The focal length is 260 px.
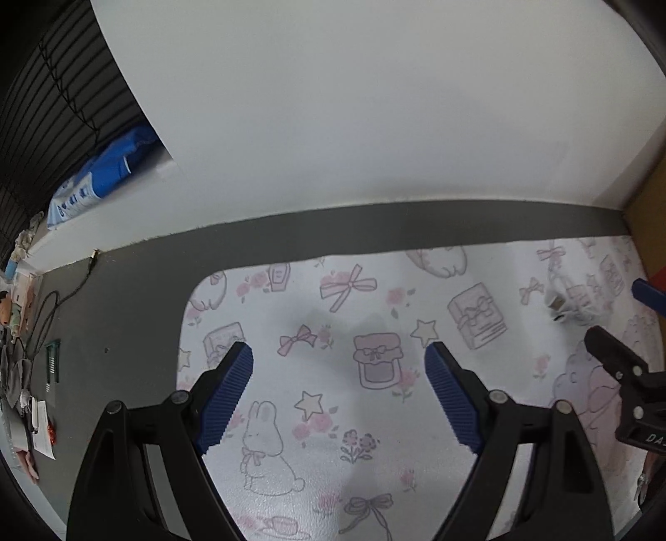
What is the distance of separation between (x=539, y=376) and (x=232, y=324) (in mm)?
236

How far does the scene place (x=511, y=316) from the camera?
15.5cm

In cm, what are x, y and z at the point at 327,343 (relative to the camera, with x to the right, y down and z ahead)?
(-0.6, 4.6, 16.6)

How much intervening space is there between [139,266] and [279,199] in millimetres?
180

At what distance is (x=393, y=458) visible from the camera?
129 mm

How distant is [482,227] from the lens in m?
0.190

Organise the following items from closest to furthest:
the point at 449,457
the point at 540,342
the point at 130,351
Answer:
the point at 449,457, the point at 540,342, the point at 130,351

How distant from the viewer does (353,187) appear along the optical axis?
7.89 inches

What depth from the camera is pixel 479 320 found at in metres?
0.158

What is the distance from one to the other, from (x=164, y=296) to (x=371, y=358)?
0.192m

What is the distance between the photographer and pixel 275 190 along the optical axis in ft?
0.651

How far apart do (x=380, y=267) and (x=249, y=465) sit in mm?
175

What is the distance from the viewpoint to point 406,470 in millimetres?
124

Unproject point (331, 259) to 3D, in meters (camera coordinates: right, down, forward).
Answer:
(-0.004, -0.012, 0.193)

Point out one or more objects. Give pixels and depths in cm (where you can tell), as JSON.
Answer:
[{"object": "white wall", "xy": [354, 115], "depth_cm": 13.9}, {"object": "blue packet", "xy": [100, 175]}, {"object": "black cable", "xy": [57, 303]}]

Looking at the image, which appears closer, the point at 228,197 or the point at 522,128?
the point at 522,128

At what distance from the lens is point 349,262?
0.190 m

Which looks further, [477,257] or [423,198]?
[423,198]
